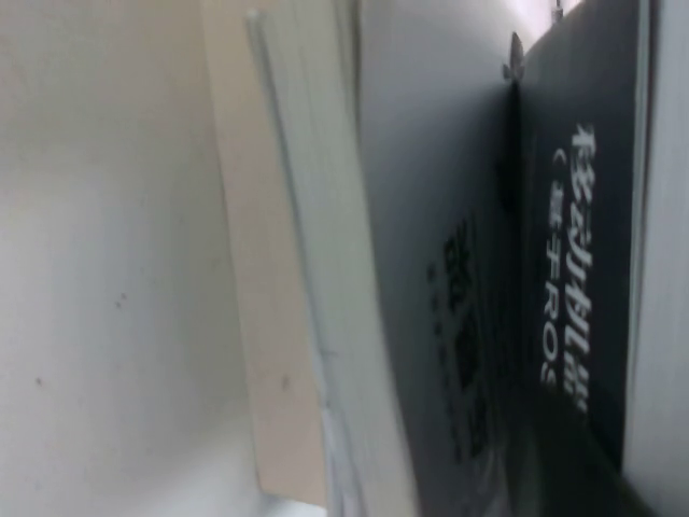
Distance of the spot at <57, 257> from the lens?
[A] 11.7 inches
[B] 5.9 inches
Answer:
B
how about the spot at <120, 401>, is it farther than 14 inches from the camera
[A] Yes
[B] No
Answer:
B
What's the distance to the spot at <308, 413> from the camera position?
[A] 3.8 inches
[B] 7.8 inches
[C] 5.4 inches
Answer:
B
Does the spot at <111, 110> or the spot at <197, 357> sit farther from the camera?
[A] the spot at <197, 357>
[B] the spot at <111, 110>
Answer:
A
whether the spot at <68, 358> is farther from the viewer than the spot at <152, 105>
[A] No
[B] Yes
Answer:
A
